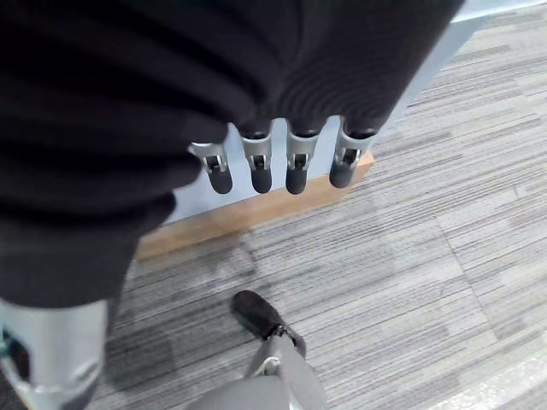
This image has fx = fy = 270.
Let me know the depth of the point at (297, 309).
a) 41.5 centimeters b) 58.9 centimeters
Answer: b
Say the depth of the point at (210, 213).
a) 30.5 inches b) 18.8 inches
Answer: b
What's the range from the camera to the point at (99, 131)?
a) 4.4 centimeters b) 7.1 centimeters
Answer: b
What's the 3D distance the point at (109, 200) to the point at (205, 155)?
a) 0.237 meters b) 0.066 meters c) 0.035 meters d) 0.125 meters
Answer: d
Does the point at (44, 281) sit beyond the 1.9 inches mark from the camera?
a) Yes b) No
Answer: a
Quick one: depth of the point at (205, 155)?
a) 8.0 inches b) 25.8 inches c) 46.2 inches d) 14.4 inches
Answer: a
